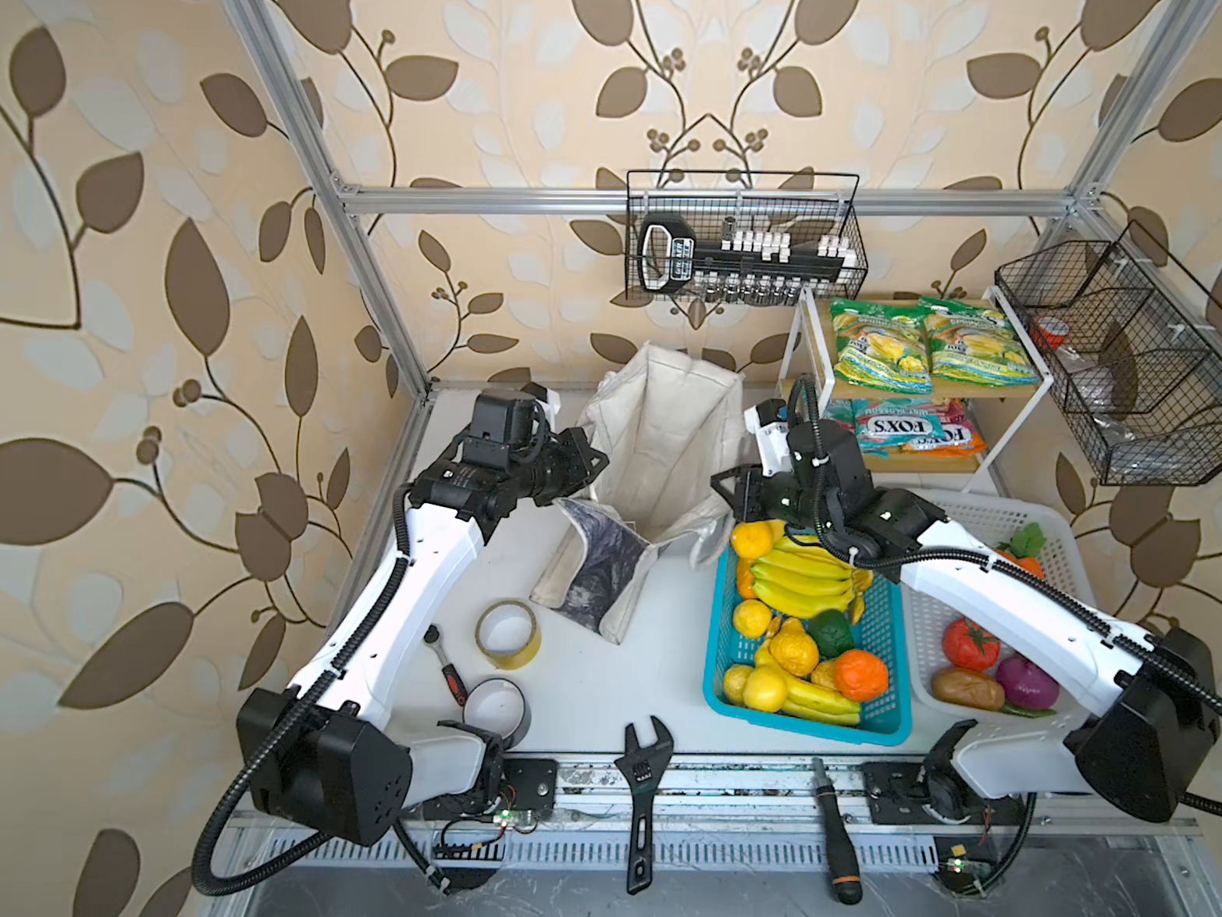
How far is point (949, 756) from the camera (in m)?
0.65
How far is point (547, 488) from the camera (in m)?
0.66
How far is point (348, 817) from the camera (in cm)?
40.2
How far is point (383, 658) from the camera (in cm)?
42.9
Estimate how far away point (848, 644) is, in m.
0.82
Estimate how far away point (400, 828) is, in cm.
72.6
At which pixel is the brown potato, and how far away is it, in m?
(962, 686), 0.787 m
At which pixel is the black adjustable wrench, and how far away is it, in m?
(639, 763), 0.768 m
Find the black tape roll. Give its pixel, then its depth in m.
(507, 744), 0.795 m
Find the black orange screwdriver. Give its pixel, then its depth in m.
(845, 864), 0.687 m
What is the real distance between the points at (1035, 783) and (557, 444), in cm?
60.2
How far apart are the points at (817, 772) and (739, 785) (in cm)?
10.6
